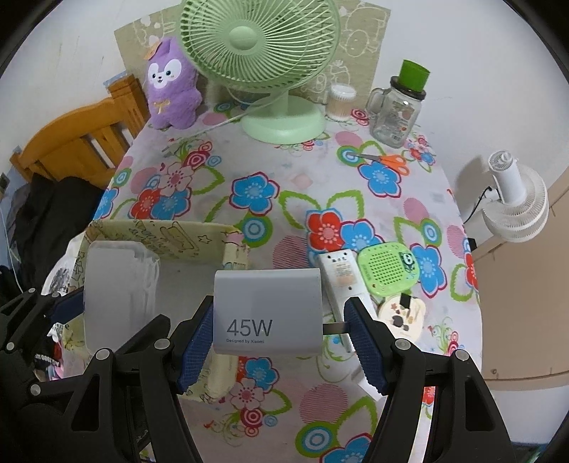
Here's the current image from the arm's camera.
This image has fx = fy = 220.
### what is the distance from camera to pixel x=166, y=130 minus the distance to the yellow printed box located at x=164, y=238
19.8 centimeters farther.

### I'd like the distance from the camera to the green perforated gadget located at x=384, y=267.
It's 26.6 centimeters away.

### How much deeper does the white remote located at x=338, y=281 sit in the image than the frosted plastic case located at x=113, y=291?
13.9 centimeters behind.

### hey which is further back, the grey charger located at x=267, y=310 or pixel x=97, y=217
It would be pixel x=97, y=217.

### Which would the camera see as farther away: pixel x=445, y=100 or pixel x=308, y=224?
Farther: pixel x=445, y=100

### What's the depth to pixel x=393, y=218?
Roughly 31.1 centimeters from the viewpoint.

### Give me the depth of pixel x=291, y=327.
Its depth is about 10.1 centimeters.

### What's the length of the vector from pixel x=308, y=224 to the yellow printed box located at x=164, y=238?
Best guess: 18.9 centimeters.

